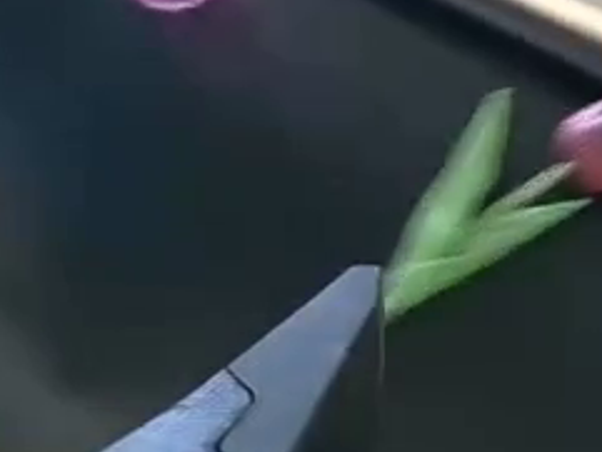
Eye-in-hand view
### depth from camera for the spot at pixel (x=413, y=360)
35.2 cm

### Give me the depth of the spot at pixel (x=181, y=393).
38.1 cm

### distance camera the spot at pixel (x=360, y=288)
9.7 cm

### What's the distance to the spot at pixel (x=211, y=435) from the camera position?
6.5 cm

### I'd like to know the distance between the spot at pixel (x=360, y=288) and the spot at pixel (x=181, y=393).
29.8 cm

